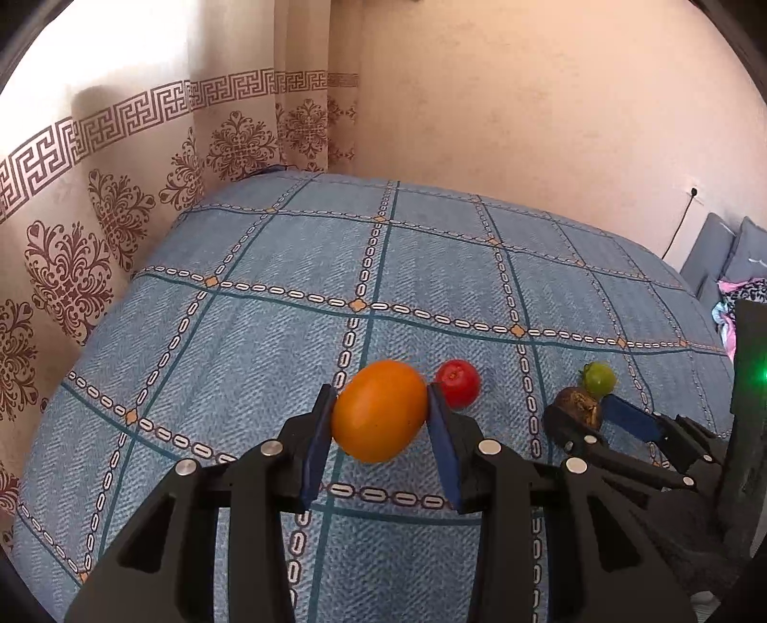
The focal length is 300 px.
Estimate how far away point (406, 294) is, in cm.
22.7
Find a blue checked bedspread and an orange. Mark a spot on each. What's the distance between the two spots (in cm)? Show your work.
Blue checked bedspread: pixel (288, 282), depth ~ 22.3 cm
Orange: pixel (379, 411), depth ~ 10.0 cm
Gap in the image plane ~ 9.3 cm
Depth gap = 22.3 - 10.0 = 12.3 cm
Distance = sqrt(gap in the image plane**2 + depth gap**2) = sqrt(9.3**2 + 12.3**2) = 15.4 cm
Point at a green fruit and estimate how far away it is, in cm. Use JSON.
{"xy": [600, 381], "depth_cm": 16.2}
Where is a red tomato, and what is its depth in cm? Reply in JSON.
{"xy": [456, 377], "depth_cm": 15.8}
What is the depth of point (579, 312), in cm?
23.6
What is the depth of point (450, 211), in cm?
34.7
